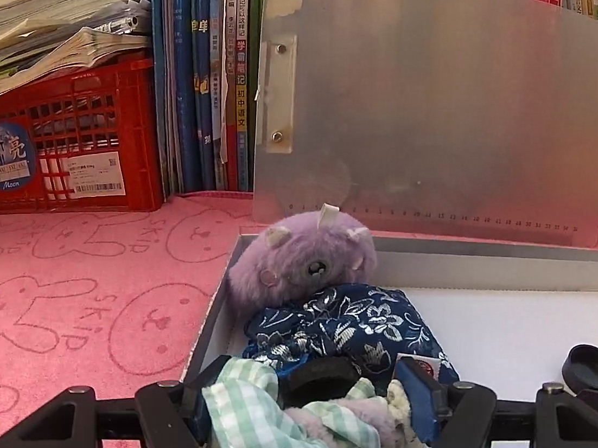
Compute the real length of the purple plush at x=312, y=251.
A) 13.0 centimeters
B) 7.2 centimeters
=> B
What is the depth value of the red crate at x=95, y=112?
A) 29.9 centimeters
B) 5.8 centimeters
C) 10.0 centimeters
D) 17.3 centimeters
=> A
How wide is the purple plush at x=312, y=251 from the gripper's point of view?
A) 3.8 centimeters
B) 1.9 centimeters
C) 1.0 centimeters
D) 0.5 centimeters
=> A
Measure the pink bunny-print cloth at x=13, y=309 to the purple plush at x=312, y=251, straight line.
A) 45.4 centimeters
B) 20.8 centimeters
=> B
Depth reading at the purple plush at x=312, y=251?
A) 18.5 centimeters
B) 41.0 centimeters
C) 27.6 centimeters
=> A
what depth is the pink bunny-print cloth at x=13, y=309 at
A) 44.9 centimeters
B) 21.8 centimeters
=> B
